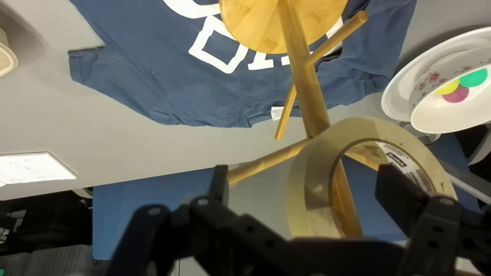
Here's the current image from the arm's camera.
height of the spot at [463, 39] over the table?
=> Its height is 3.4 centimeters.
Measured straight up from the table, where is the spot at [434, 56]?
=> Its height is 3.2 centimeters.
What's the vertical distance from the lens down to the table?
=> It's 34.8 centimeters up.
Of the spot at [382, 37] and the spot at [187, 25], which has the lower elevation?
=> The spot at [187, 25] is lower.
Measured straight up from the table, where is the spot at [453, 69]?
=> Its height is 7.3 centimeters.
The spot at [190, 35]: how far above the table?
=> It's 0.0 centimeters up.
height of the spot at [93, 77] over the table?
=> Its height is 1.6 centimeters.
